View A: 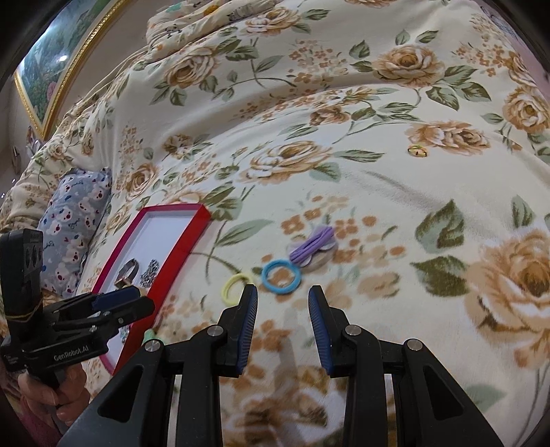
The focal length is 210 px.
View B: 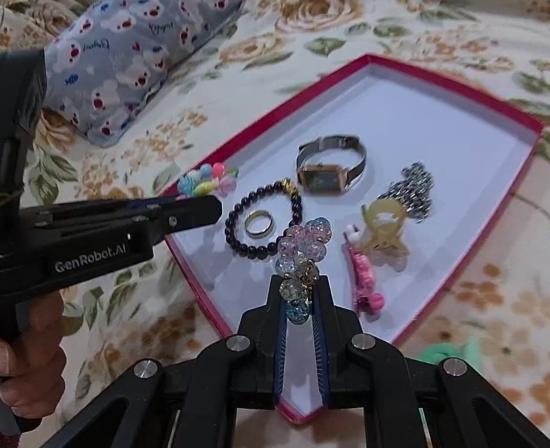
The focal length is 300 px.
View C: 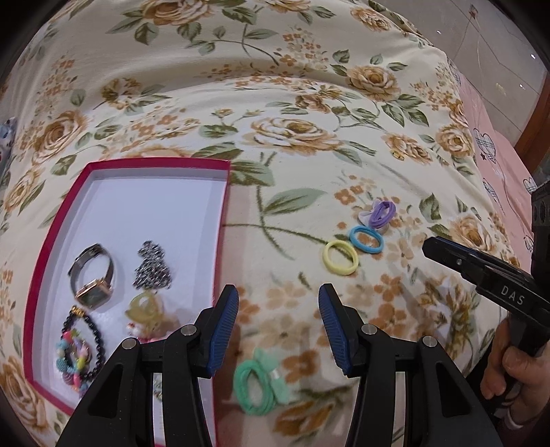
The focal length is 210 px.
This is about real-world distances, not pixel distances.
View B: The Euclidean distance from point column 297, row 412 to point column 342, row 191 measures one hundred sixty millimetres.
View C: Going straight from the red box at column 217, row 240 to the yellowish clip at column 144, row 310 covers ninety-seven millimetres.
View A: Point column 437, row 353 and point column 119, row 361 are three hundred twenty-four millimetres apart.
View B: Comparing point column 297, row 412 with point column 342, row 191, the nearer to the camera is point column 297, row 412.
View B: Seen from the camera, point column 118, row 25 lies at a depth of four hundred fifty-seven millimetres.
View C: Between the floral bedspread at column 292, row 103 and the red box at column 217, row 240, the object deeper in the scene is the floral bedspread.
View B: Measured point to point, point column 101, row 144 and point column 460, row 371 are six hundred seventeen millimetres apart.
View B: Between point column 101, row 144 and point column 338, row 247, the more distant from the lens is point column 101, row 144.
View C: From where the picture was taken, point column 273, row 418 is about one hundred thirteen millimetres away.
